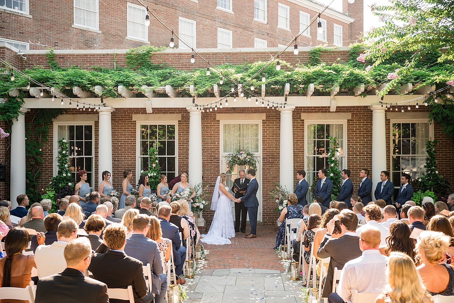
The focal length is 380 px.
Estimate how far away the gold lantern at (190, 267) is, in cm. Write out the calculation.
Opposite edges: (190, 259), (190, 277)
Physical size ≈ 34.1 cm
Size in the image = 277 - 259 = 18 px
Depth = focal length * physical size / size in the image = 380 * 34.1 / 18 = 719.9 cm
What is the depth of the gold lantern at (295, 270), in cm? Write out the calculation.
Opposite edges: (294, 261), (294, 280)
Physical size ≈ 34.1 cm
Size in the image = 280 - 261 = 19 px
Depth = focal length * physical size / size in the image = 380 * 34.1 / 19 = 682.0 cm
